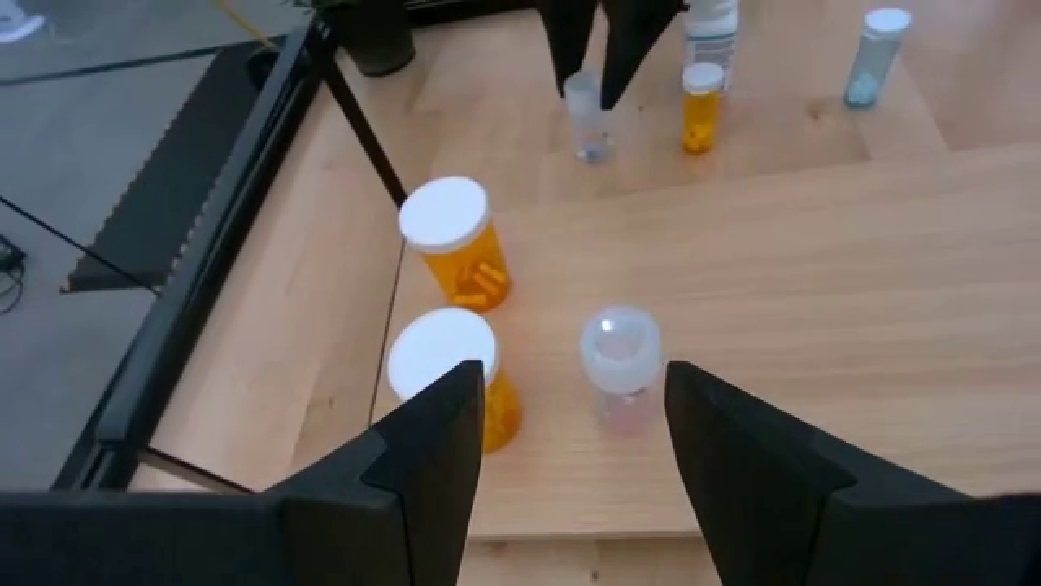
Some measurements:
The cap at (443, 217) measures 45 mm across.
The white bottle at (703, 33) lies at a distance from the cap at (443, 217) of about 260 mm.
